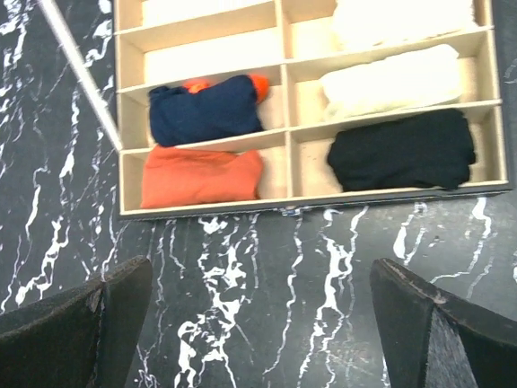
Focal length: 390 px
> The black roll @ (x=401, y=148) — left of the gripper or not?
no
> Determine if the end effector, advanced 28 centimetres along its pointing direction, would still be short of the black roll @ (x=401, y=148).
no
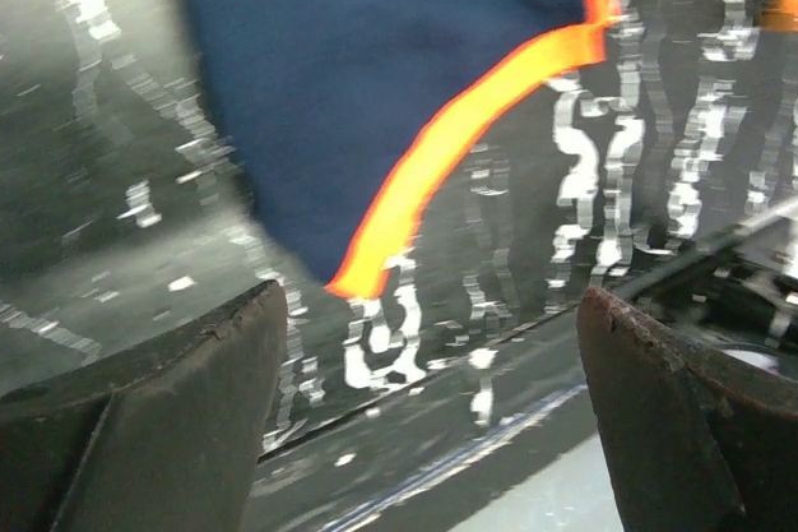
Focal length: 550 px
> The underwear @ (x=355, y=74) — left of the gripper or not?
yes
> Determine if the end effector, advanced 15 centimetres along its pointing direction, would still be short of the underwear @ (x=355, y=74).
no
